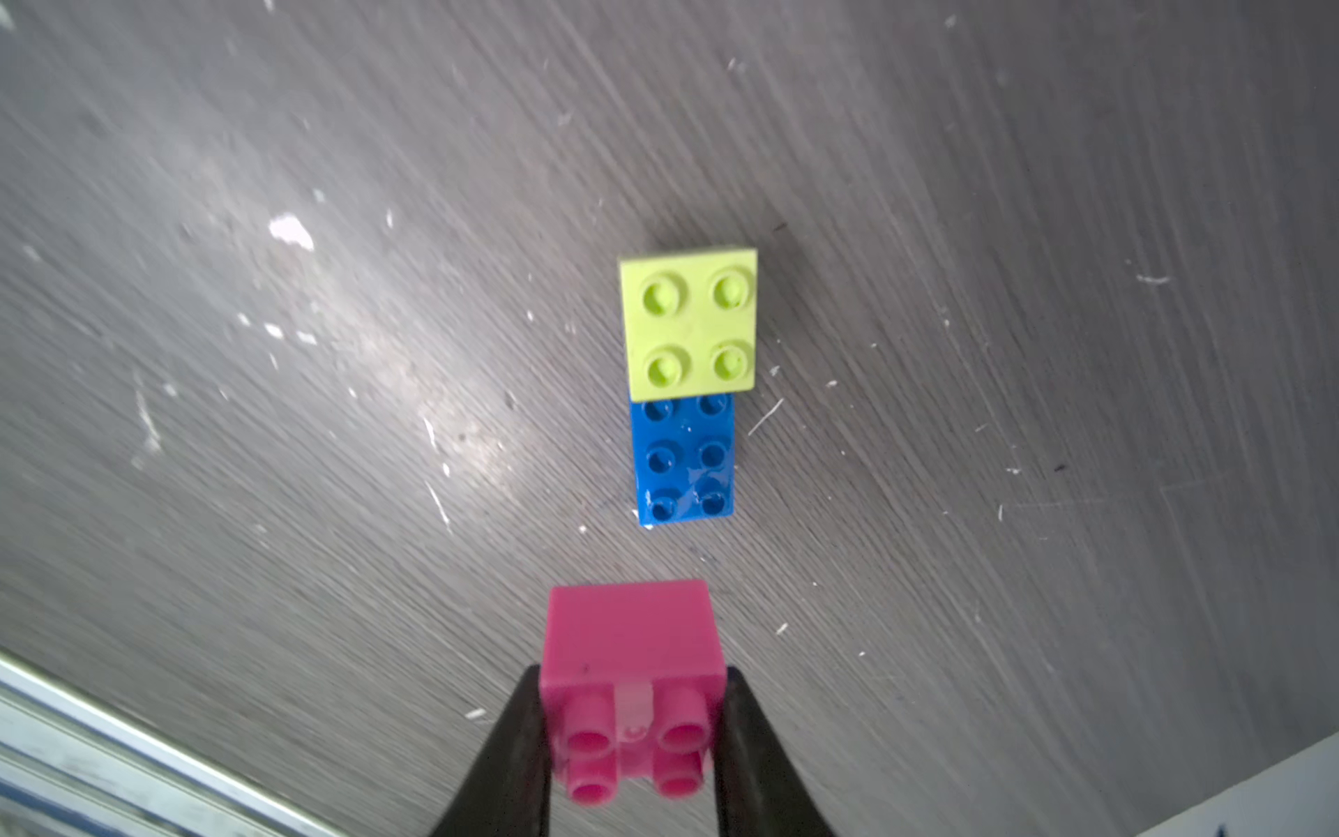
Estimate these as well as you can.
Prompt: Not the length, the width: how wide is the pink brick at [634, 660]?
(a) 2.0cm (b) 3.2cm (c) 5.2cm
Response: (b) 3.2cm

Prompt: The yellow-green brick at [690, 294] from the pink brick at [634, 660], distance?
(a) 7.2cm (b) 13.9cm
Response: (a) 7.2cm

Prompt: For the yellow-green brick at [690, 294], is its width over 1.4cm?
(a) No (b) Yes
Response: (b) Yes

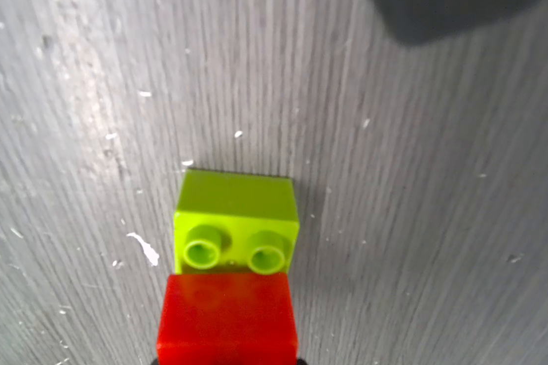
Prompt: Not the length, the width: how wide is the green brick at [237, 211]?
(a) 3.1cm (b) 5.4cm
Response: (a) 3.1cm

